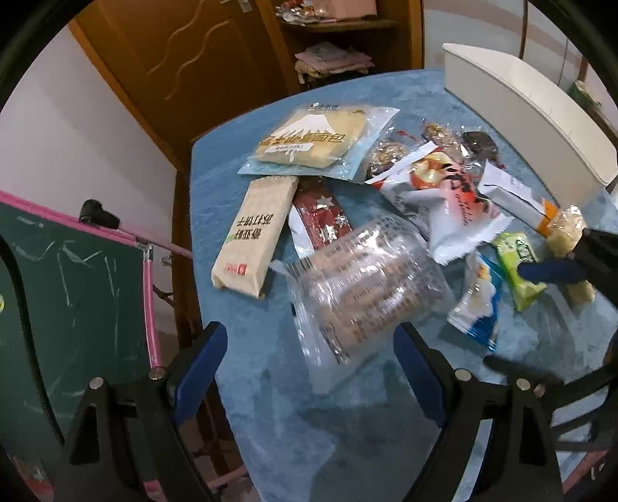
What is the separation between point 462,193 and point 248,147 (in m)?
0.26

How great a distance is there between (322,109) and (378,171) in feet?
0.35

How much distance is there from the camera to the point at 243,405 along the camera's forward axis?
17.0cm

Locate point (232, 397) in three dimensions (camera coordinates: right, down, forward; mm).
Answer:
(-65, 118, 175)

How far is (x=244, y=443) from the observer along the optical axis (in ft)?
0.52

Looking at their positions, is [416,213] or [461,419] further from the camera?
[416,213]

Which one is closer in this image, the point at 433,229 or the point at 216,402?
the point at 433,229

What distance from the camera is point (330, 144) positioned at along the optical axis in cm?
19.5

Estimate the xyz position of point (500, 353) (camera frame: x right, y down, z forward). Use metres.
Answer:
(0.164, 0.078, 0.140)

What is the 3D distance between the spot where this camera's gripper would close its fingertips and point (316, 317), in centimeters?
4.0

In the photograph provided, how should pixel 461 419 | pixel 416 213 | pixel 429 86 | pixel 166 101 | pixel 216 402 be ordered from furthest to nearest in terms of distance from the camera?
pixel 166 101
pixel 216 402
pixel 429 86
pixel 416 213
pixel 461 419

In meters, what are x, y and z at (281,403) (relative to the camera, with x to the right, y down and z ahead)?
(-0.021, 0.114, 0.166)

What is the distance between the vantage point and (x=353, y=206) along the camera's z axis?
22.0 centimetres

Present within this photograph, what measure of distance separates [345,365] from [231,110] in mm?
1463

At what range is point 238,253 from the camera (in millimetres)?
207

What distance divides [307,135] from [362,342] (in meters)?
0.20

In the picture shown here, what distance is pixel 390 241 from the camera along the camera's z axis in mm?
159

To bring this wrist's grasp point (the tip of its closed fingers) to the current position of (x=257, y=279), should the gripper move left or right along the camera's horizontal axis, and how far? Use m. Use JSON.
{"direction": "left", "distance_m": 0.040}

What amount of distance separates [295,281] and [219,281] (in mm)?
80

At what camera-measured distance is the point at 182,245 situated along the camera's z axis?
1095 mm

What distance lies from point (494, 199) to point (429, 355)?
20.7 centimetres

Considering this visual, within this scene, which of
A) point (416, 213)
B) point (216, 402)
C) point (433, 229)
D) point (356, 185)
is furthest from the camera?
point (216, 402)

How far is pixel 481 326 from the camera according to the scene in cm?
13.7

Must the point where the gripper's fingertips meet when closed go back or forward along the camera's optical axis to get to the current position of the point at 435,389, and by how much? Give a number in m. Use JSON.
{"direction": "back", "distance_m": 0.064}

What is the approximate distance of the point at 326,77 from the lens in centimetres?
81.2

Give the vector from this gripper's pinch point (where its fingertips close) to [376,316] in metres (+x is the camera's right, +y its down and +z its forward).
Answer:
(0.045, 0.001, 0.018)
